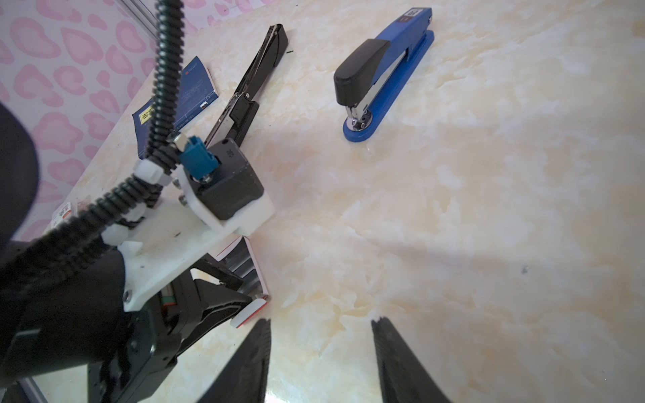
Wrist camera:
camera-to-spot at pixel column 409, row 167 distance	8.4 inches.
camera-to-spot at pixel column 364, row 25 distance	12.8 inches.
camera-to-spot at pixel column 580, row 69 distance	7.4 inches.
